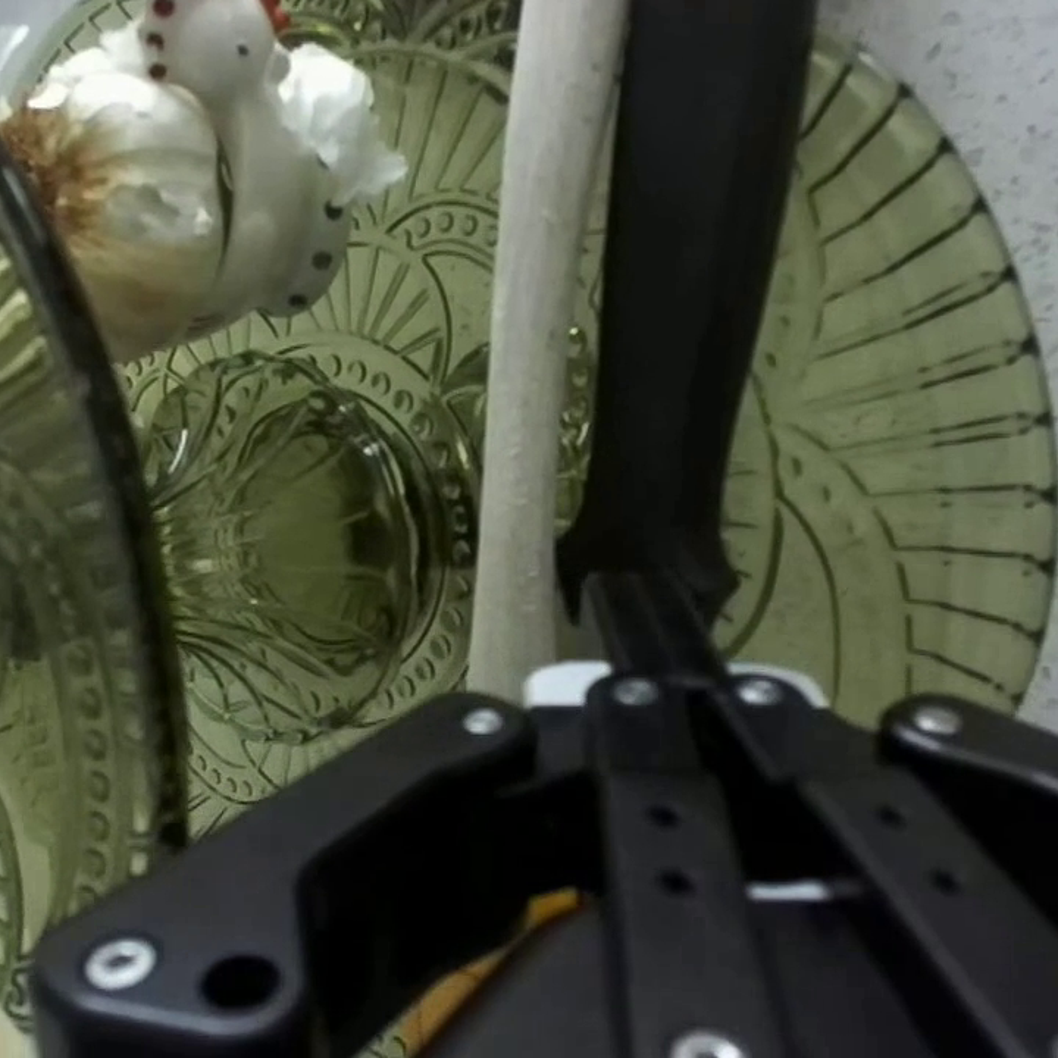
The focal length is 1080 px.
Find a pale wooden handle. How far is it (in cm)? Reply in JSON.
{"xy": [529, 354], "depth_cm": 18.3}
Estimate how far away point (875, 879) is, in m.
0.09
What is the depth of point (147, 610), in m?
0.12
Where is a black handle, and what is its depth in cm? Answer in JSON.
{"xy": [697, 266], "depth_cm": 17.5}
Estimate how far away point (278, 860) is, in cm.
9.7
